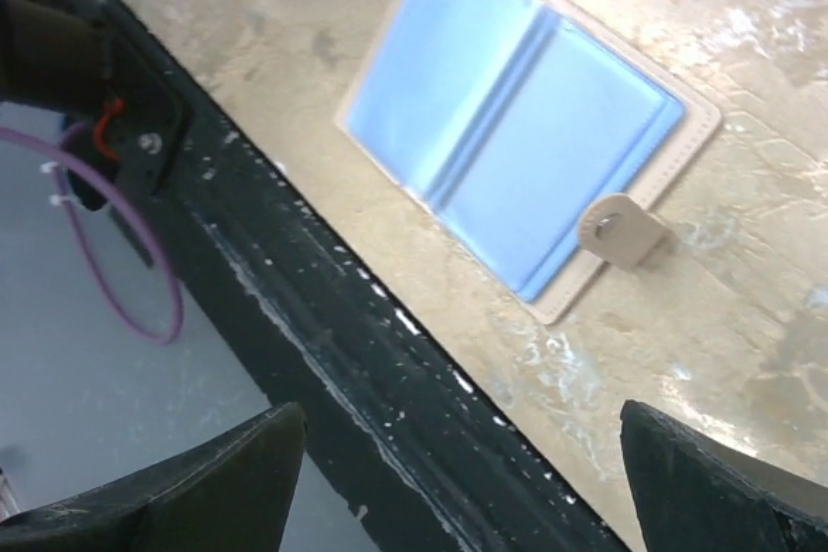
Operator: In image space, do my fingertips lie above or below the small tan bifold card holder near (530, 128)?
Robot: Below
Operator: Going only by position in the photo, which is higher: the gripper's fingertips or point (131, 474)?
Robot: The gripper's fingertips
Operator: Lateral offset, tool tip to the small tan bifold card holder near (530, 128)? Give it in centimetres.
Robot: 2.9 cm to the right
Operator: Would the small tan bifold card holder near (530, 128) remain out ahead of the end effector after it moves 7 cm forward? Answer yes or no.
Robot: Yes
